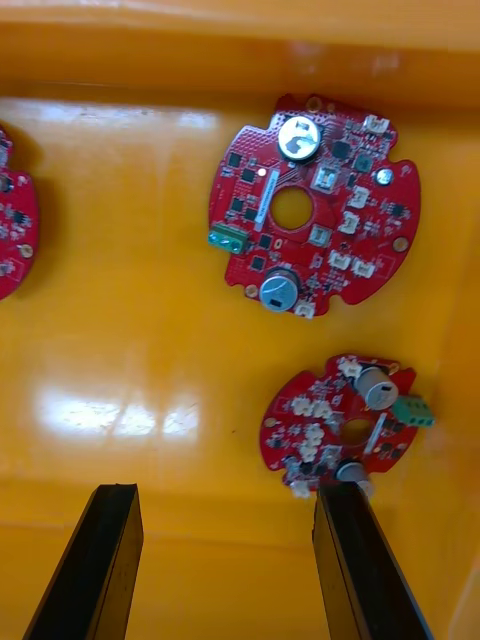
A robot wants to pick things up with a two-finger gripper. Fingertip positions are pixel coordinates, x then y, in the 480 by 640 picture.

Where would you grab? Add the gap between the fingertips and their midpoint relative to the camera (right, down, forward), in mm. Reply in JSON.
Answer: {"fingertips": [[223, 269], [237, 202]], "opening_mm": 31, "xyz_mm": [0, -34, 179]}

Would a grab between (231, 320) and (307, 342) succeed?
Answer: No

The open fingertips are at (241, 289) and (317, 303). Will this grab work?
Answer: Yes

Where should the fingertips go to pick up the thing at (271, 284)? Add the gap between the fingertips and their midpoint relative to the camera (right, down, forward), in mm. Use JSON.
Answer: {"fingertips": [[241, 276], [321, 296]], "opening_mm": 38, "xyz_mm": [23, -11, 181]}

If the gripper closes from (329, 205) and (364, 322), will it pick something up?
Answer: No

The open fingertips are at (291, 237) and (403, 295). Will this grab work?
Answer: Yes

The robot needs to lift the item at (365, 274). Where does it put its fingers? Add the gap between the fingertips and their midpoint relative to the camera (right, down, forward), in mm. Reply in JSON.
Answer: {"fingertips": [[314, 249], [383, 276]], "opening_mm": 33, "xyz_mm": [53, -21, 175]}

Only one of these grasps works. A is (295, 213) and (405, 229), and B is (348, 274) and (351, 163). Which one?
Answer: A

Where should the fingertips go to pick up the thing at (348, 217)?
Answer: [[310, 202], [394, 224]]

